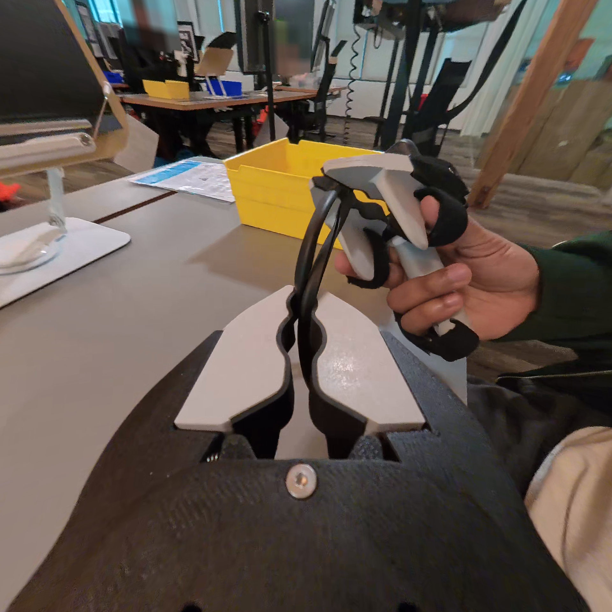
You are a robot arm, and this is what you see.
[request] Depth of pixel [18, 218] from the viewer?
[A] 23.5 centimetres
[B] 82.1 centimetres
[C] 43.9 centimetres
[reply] [C]
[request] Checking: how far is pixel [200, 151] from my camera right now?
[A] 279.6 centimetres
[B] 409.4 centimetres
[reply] [A]
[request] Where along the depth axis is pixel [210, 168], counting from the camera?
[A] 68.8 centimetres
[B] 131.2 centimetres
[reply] [A]
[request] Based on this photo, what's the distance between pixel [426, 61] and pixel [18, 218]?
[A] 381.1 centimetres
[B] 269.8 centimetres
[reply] [B]
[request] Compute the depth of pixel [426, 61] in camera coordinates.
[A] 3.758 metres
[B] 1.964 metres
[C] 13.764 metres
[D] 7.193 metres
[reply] [B]
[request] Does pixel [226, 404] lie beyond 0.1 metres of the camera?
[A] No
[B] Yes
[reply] [A]
